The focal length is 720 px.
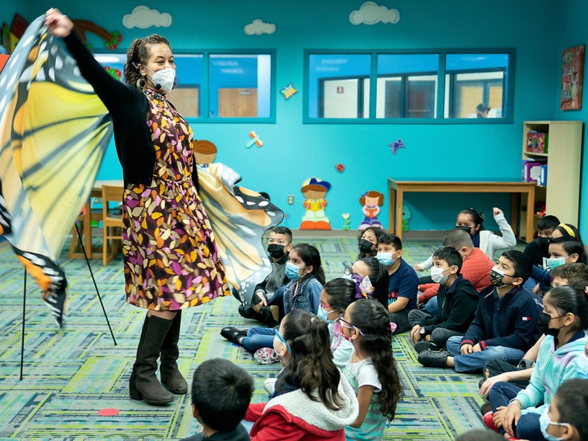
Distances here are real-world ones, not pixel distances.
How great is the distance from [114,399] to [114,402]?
0.12 ft

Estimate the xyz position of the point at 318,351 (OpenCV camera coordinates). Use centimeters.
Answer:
(9, 46, 254)

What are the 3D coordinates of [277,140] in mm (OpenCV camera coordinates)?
(-192, -949, 8531)

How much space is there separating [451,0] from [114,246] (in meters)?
4.66

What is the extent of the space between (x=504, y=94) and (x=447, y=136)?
33.0 inches

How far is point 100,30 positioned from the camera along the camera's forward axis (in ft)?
27.2

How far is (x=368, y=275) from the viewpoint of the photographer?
4243 mm

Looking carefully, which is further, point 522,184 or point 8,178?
point 522,184

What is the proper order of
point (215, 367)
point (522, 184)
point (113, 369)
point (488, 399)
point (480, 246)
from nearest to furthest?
point (215, 367) → point (488, 399) → point (113, 369) → point (480, 246) → point (522, 184)

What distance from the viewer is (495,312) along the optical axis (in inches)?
152

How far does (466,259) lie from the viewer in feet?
15.1

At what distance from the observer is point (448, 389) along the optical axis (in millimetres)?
3600

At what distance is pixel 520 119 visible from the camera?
8.42m

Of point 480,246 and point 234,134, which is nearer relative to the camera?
point 480,246

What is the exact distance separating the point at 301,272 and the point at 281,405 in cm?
199

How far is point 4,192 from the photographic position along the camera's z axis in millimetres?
2593

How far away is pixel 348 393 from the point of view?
98.9 inches

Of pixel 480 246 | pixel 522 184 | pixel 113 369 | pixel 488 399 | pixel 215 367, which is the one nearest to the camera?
pixel 215 367

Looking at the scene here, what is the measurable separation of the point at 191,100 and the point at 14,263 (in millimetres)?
2940

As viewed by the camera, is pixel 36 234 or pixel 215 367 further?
pixel 36 234

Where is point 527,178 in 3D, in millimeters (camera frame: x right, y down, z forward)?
(2640, -476, 8135)

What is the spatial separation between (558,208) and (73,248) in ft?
16.4

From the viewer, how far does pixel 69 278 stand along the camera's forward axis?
6.20 meters
